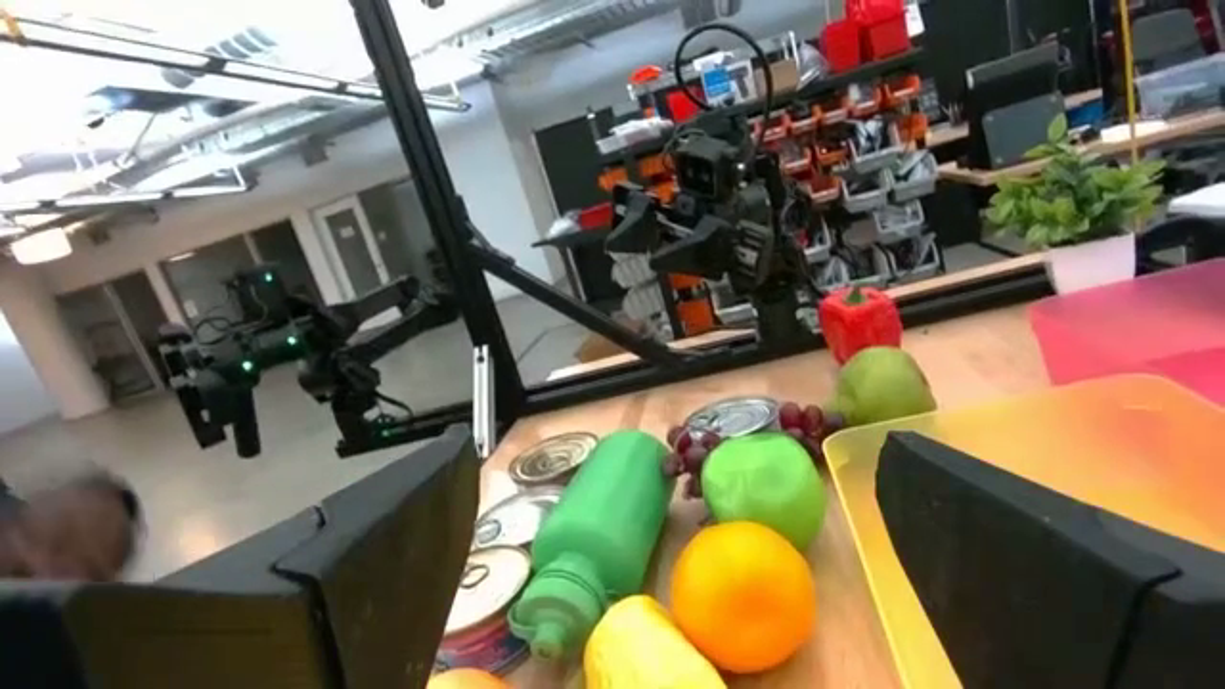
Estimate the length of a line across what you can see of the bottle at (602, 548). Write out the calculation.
Physical span ~ 6.9 cm
Opposite edges: (543, 528), (648, 564)
Span in the image = sqrt((648 - 543)**2 + (564 - 528)**2) = 111 px
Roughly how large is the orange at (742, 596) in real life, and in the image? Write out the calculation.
Physical span ~ 6.9 cm
Opposite edges: (694, 644), (792, 547)
Span in the image = sqrt((792 - 694)**2 + (644 - 547)**2) = 138 px
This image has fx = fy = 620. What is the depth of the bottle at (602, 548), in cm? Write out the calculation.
Depth = focal length * physical span / span in the image = 620 * 6.9 / 111 = 38.5 cm
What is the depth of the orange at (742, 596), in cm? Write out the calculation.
Depth = focal length * physical span / span in the image = 620 * 6.9 / 138 = 31.0 cm
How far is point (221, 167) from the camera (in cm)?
486.4
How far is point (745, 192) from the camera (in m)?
0.639
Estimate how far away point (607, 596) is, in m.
0.363
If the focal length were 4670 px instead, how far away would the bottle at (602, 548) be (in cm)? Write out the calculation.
Depth = focal length * physical span / span in the image = 4670 * 6.9 / 111 = 290.3 cm
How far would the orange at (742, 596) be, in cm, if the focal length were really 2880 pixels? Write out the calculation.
Depth = focal length * physical span / span in the image = 2880 * 6.9 / 138 = 144.0 cm
